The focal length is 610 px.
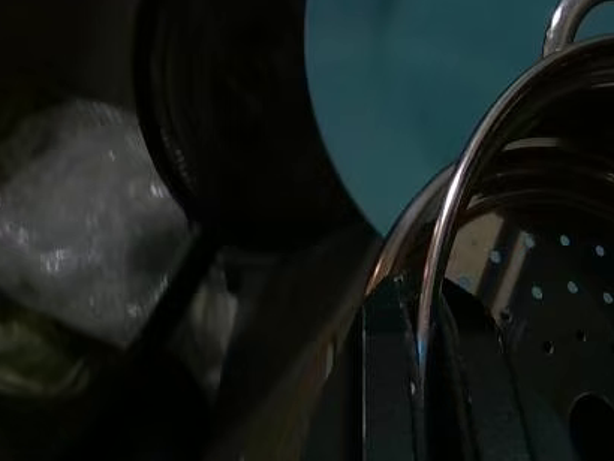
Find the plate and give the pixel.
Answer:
(514,29)

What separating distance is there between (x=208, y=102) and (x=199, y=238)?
18.0cm

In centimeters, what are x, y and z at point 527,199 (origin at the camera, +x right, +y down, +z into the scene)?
(7.0, -1.0, 18.6)

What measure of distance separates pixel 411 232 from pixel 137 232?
2.230 ft

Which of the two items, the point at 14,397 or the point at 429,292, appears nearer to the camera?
the point at 429,292

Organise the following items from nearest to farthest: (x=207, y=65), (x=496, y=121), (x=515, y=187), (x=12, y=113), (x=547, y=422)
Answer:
1. (x=547, y=422)
2. (x=496, y=121)
3. (x=515, y=187)
4. (x=207, y=65)
5. (x=12, y=113)

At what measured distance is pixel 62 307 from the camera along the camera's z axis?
690mm

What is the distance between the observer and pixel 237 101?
0.619 m

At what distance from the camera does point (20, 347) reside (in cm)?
71.3

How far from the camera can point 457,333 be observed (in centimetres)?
8.3

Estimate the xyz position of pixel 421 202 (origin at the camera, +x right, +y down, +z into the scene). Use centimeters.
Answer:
(2.4, -0.6, 12.4)

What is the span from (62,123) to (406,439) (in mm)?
840

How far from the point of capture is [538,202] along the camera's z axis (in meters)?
0.188

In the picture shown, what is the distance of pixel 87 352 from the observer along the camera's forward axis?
71.1cm

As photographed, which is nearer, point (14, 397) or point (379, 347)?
point (379, 347)

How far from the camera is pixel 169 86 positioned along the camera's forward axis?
64.9 cm

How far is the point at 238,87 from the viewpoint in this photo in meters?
0.617

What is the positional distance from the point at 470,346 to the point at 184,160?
0.602 m
